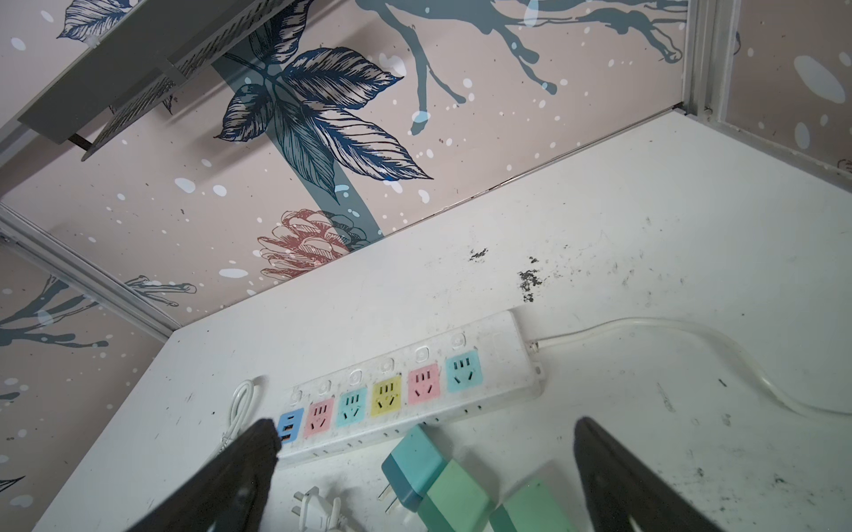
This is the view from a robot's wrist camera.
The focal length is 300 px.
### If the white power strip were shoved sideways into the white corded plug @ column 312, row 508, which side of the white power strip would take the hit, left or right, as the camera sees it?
Left

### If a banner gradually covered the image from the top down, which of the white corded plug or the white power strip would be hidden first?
The white power strip

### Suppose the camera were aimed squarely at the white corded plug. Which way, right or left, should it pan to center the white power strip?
Right

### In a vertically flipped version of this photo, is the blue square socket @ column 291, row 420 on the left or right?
Left

